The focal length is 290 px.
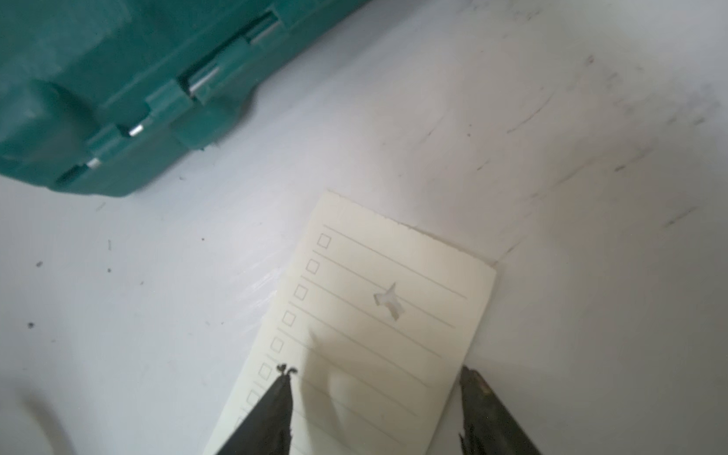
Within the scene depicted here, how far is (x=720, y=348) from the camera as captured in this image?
0.082m

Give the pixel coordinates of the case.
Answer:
(60, 59)

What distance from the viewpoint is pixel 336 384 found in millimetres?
102

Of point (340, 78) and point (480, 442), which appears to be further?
point (340, 78)

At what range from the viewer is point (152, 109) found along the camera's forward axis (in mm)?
98

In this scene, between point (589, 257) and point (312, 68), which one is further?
point (312, 68)

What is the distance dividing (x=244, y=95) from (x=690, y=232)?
0.156 meters

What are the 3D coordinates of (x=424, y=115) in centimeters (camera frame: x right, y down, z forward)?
(2.2, -3.8, 10.7)

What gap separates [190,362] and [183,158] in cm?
7.5

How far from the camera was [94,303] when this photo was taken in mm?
123

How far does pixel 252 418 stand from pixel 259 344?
0.109 ft

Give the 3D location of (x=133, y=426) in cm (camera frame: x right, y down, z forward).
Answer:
(-8.6, 6.9, 11.3)

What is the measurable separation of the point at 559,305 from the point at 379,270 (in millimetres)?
58

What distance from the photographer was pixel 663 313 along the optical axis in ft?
0.281

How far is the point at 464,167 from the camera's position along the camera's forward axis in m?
0.102

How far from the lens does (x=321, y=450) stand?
0.328 feet

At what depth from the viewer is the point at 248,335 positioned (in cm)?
10.9
